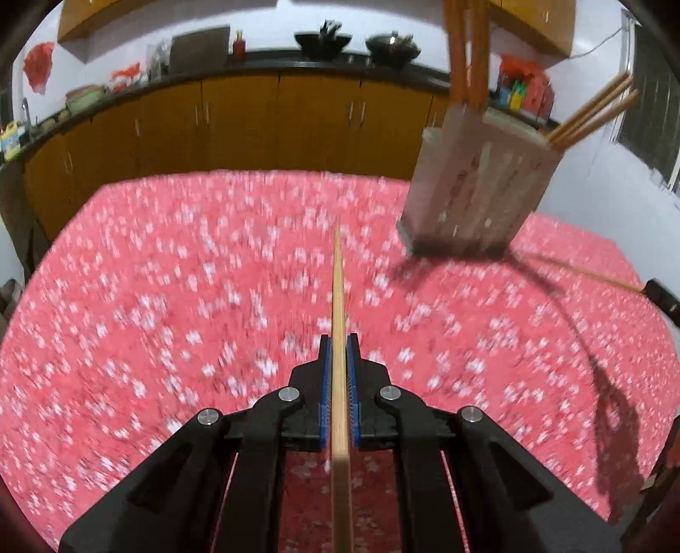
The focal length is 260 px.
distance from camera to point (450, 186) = 19.0 cm.
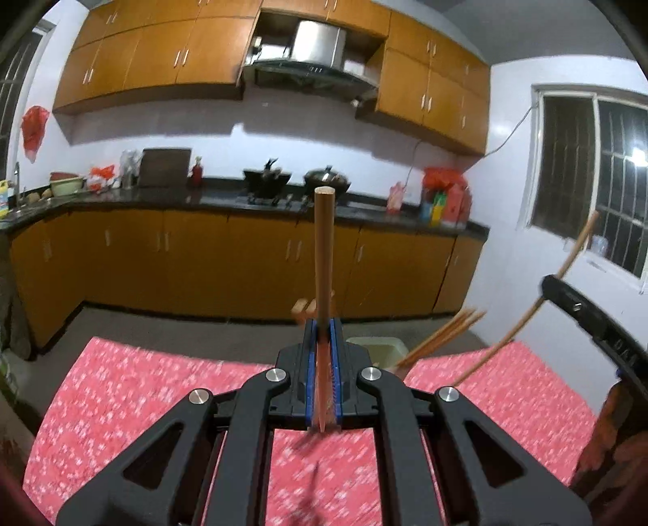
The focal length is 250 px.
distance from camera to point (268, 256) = 140.1 cm.
